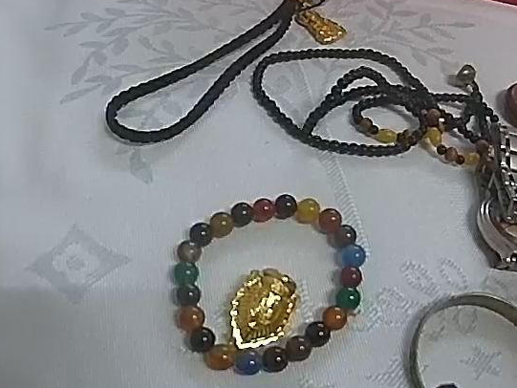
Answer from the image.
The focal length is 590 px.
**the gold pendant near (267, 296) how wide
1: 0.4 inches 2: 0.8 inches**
2

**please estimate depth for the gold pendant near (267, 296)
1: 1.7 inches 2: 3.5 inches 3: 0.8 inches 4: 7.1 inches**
4

